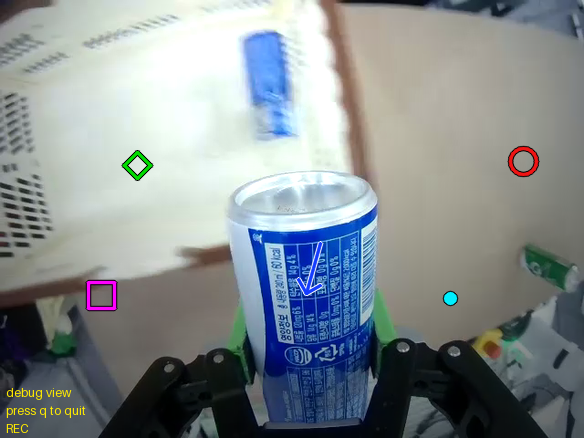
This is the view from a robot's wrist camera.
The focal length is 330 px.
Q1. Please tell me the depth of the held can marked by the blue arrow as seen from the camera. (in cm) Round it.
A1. About 10 centimetres

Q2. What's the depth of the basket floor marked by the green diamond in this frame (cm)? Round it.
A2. About 40 centimetres

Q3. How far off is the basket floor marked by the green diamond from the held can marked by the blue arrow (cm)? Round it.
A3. About 38 centimetres

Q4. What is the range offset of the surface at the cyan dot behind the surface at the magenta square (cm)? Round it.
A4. About 10 centimetres

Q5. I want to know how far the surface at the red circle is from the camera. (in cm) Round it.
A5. About 50 centimetres

